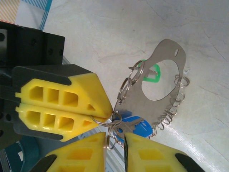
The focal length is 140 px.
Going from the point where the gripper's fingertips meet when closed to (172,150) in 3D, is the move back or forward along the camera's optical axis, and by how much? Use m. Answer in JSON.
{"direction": "back", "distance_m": 0.027}

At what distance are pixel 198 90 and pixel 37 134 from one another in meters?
0.231

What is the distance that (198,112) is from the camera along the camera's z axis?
0.738 ft

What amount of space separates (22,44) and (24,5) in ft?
1.733

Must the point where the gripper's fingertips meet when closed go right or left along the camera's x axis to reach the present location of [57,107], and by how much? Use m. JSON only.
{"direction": "left", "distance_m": 0.039}

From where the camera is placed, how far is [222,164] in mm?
207

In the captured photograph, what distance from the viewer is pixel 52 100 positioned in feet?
0.319

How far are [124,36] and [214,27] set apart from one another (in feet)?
0.541

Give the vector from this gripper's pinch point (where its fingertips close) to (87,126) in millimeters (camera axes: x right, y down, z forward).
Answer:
(-20, -7, 7)

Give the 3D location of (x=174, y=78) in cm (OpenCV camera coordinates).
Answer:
(10.9, -1.4, 24.7)

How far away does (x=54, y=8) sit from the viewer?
48.9 centimetres

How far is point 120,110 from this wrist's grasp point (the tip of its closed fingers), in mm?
25

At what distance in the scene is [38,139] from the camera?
56.4 centimetres

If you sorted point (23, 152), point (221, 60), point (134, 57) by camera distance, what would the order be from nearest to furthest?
point (221, 60) < point (134, 57) < point (23, 152)

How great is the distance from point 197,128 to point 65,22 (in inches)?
17.85

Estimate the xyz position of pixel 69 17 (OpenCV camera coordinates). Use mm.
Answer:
(-135, -216, 436)

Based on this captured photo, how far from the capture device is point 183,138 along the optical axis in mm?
239

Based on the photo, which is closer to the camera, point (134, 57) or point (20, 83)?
point (20, 83)

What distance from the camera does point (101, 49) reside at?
1.161 feet

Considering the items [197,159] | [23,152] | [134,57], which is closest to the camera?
[197,159]

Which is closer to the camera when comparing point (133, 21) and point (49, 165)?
point (49, 165)

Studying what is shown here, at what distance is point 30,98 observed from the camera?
0.096 meters

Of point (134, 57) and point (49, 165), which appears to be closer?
point (49, 165)

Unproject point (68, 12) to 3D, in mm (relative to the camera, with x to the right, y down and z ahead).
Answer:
(-139, -231, 438)

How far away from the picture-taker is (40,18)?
56.6 cm

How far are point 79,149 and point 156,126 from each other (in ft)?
0.737

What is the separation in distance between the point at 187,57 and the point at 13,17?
594 millimetres
